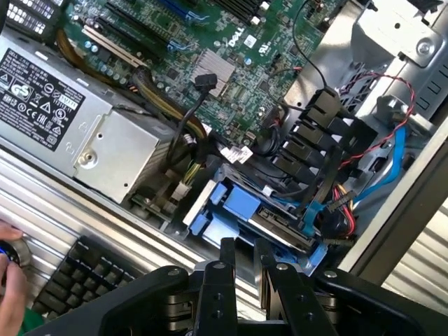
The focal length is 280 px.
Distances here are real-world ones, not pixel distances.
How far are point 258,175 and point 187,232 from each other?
162mm

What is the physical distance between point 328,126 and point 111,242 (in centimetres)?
33.6

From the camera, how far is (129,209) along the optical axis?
23.3cm

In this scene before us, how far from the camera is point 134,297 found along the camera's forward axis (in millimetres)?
87

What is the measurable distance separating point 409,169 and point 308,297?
0.19m

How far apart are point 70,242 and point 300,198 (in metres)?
0.34

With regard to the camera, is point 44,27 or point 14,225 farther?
point 14,225

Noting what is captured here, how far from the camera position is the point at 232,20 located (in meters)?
0.34

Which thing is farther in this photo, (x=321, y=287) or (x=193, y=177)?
(x=193, y=177)

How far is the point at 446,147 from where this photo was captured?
0.22 meters

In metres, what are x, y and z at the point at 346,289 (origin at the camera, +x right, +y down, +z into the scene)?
(0.043, 0.041, 0.095)

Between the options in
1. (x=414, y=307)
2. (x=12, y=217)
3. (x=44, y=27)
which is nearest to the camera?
(x=414, y=307)

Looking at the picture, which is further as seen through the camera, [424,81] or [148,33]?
[148,33]

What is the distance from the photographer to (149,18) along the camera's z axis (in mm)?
341

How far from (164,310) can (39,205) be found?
1.262ft

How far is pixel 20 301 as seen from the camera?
347 mm

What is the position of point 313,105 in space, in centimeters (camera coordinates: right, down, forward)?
(9.5, -7.0, 29.3)

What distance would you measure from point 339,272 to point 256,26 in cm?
32.9

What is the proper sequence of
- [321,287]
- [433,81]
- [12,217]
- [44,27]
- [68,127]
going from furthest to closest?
[12,217] → [44,27] → [433,81] → [68,127] → [321,287]

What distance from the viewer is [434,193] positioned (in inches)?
8.92

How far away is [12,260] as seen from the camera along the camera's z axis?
381mm

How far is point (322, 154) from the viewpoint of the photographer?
296mm

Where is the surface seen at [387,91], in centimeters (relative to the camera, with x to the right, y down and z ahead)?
(17.0, -8.2, 28.2)
